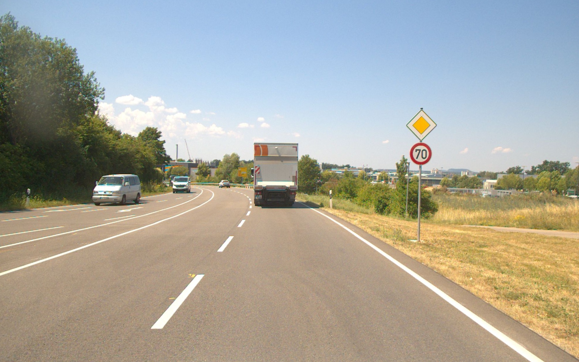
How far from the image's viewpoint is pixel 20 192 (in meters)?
35.4

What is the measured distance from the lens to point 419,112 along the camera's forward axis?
536 inches

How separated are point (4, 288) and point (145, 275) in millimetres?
1930

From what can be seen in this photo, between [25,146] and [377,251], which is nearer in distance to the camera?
[377,251]

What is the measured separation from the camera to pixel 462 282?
752cm

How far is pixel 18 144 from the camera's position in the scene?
120 ft

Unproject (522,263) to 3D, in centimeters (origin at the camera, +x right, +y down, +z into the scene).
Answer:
(444, 149, 958)

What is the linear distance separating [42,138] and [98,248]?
2973cm

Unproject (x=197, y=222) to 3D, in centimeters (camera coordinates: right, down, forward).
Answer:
(-336, 143, 1852)

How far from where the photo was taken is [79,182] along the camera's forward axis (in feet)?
157

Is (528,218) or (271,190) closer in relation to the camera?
(528,218)

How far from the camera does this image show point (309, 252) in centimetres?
1068

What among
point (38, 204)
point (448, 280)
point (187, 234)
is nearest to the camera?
point (448, 280)

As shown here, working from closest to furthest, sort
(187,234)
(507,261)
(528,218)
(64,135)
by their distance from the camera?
1. (507,261)
2. (187,234)
3. (528,218)
4. (64,135)

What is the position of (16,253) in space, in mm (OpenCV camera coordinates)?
(-5678, 1442, 10563)

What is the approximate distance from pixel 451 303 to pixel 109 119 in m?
53.3

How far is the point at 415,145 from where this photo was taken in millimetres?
13642

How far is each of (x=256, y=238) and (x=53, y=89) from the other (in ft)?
88.4

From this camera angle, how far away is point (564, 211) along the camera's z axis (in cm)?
2536

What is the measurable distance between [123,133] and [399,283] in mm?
61682

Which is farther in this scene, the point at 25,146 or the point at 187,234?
the point at 25,146

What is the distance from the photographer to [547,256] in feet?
35.3

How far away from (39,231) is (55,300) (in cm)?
990
